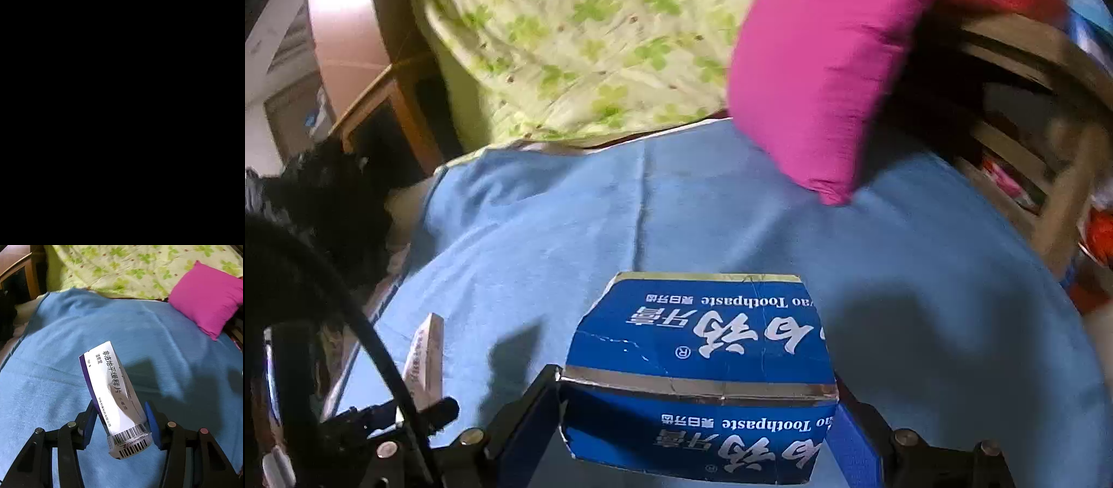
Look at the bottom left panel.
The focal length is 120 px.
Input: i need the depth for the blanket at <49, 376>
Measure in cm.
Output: It's roughly 20.0 centimeters from the lens.
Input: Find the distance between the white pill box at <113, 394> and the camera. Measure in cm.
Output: The depth is 9.9 centimeters.
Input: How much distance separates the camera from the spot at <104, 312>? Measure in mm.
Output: Depth: 395 millimeters.
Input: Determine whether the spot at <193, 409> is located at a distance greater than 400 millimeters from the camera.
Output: Nope.
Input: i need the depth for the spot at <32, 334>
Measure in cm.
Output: It's 31.9 centimeters away.
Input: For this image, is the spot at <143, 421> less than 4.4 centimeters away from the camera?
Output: Nope.
